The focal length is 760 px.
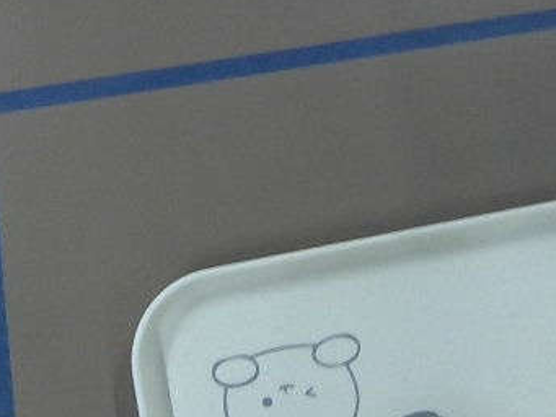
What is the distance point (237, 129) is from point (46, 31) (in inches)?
3.84

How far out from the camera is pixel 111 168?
0.324m

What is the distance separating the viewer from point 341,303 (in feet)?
1.039

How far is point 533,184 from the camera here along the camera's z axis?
329 mm

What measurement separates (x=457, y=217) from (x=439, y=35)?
0.273 feet

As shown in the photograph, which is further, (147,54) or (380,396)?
(147,54)

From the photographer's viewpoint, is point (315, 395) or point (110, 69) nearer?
point (315, 395)

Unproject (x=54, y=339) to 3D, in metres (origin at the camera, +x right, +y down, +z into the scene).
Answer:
(-0.091, 0.053, 0.312)

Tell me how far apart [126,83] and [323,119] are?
89 millimetres

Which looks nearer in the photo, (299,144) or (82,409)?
(82,409)

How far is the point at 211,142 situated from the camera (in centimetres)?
32.8

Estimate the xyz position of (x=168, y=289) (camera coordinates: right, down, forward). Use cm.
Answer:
(-4.4, 3.2, 30.5)

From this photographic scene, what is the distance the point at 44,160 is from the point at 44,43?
0.054 metres

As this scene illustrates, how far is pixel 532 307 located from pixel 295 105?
0.130 m

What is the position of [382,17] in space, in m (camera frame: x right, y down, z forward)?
(0.047, -0.087, 0.340)

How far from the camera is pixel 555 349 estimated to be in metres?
0.317

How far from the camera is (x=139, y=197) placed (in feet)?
1.058

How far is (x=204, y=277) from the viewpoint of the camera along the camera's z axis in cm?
30.6

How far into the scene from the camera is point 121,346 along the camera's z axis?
1.023 feet

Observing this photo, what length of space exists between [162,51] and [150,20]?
1.6cm

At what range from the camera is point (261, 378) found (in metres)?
0.310
